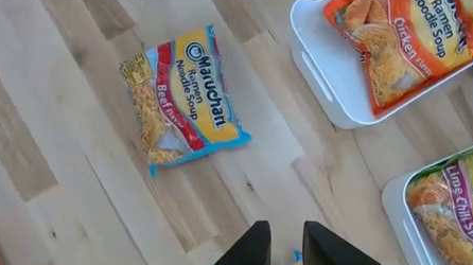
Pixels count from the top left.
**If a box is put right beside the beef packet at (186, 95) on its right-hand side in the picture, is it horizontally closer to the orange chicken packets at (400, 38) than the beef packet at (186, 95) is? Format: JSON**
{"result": "yes"}

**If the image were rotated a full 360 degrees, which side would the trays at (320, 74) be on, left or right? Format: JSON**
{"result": "right"}

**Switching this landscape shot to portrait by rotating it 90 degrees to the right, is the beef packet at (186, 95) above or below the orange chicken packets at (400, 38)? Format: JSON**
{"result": "above"}

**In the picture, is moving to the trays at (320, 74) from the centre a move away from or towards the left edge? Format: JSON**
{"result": "away from"}

